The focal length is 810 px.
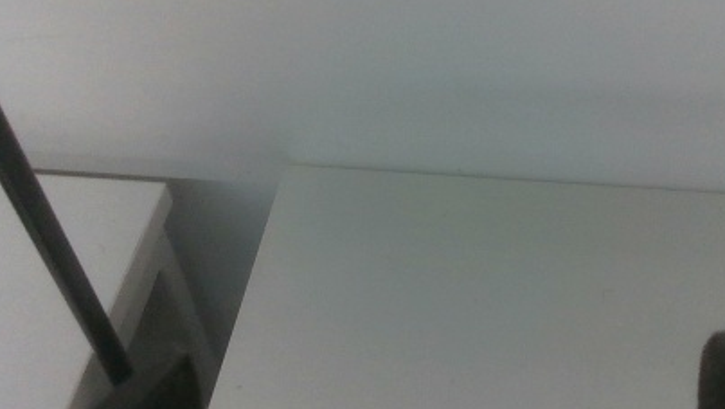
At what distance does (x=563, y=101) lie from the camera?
63.8 cm

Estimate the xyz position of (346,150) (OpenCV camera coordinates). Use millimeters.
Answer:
(-14, -47, 708)

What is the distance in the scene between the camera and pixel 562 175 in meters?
0.695

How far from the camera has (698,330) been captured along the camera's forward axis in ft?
1.918

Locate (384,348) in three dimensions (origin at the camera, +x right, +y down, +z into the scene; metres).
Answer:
(0.016, 0.106, 0.604)

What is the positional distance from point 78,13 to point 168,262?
0.217 m

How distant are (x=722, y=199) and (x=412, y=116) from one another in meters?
0.268

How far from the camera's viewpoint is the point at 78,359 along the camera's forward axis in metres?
0.617

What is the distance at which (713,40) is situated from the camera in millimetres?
579

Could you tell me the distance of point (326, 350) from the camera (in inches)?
23.96

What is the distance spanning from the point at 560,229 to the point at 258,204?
28.5cm

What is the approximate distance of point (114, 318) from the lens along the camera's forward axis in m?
0.640

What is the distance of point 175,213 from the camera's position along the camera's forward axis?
0.799m

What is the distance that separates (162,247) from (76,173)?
135 millimetres

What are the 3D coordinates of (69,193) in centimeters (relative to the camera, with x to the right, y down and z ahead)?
(-25.2, -1.0, 73.2)

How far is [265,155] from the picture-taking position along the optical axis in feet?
2.381

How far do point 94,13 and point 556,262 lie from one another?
407 mm

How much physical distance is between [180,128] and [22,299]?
0.184m
